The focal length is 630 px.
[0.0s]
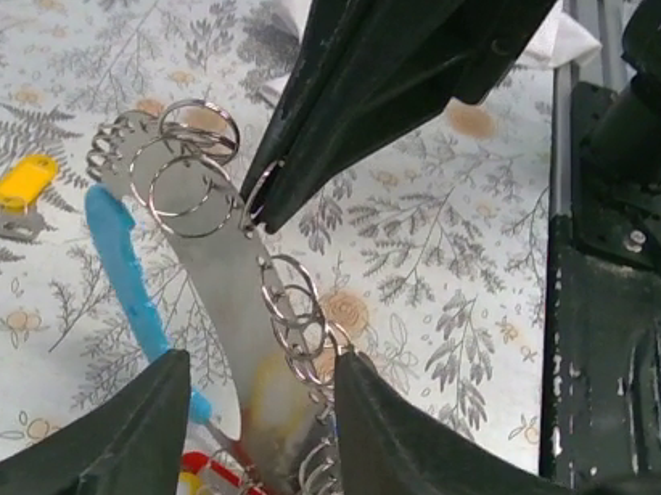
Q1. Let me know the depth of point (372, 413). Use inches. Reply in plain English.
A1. Somewhere near 4.1 inches.

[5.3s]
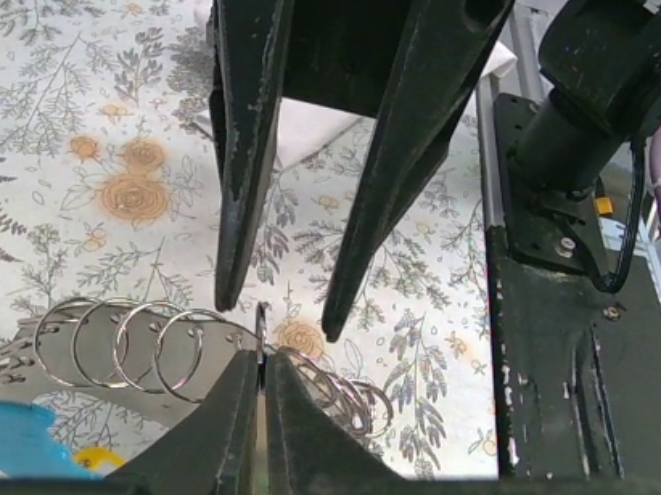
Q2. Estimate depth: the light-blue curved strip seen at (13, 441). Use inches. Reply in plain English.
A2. It's 10.3 inches away.

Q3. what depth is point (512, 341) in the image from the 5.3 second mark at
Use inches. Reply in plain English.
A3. Somewhere near 15.1 inches.

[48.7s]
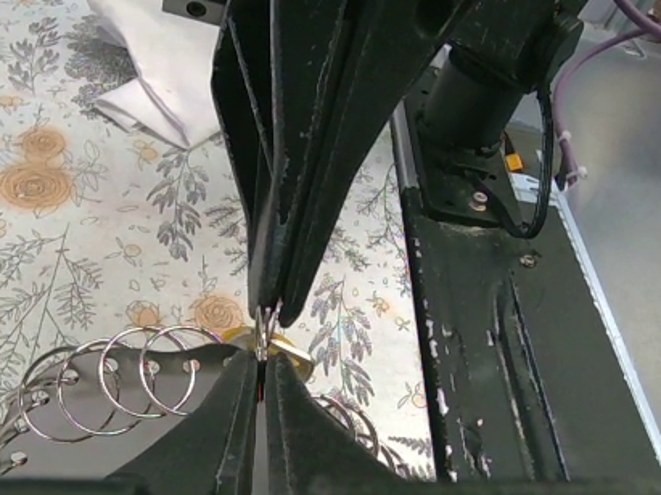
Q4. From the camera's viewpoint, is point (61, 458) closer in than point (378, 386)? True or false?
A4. true

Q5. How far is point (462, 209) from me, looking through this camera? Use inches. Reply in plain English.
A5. 17.2 inches, roughly.

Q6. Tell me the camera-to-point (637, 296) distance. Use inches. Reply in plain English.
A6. It's 17.0 inches away.

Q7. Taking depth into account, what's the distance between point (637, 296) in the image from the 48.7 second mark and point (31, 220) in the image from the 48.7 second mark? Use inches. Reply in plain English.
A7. Straight line: 15.2 inches.

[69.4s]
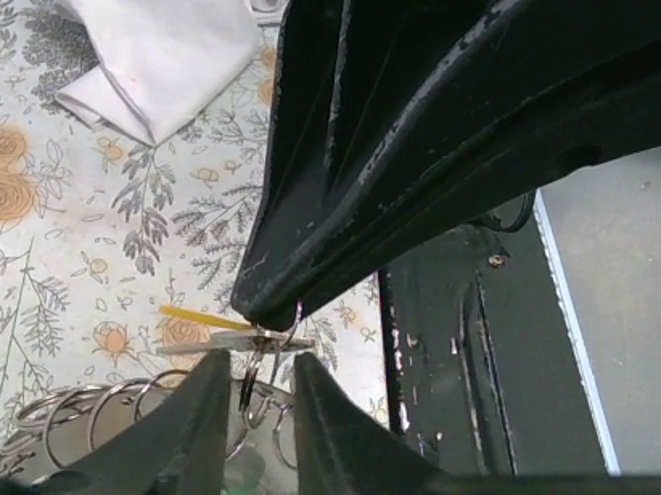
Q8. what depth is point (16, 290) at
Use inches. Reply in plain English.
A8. It's 12.5 inches away.

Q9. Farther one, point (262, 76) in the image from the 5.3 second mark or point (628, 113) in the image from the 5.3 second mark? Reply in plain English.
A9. Point (628, 113) in the image from the 5.3 second mark, by depth.

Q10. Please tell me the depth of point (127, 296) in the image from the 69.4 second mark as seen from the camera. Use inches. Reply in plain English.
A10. It's about 13.2 inches away.

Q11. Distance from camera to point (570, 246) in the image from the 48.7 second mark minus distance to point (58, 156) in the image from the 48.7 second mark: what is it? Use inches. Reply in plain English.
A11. Point (570, 246) in the image from the 48.7 second mark is farther by 2.5 inches.

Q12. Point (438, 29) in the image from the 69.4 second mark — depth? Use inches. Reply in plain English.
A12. About 5.0 inches.

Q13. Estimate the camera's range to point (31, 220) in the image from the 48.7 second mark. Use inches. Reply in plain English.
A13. It's about 13.4 inches away.

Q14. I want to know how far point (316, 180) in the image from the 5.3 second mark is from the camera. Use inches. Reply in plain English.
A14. About 17.3 inches from the camera.

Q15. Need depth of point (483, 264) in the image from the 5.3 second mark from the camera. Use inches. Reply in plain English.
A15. Somewhere near 16.8 inches.

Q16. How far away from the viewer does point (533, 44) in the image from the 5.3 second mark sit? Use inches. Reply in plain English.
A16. Estimated at 26.3 inches.

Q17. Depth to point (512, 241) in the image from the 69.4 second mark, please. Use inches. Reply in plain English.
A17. Roughly 17.3 inches from the viewpoint.

